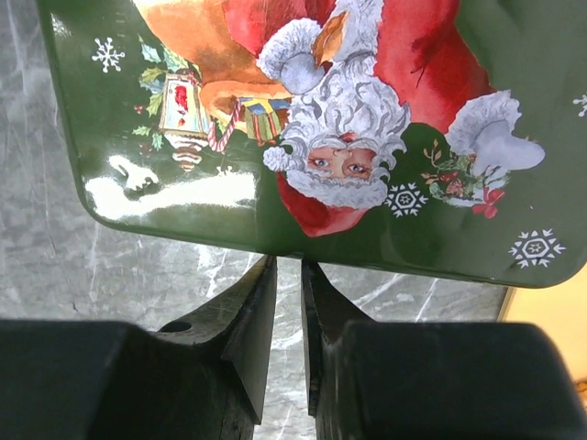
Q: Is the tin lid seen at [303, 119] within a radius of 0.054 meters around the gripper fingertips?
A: No.
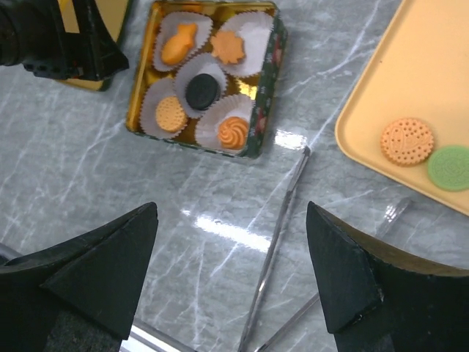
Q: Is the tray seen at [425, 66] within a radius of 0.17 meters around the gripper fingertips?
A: No.
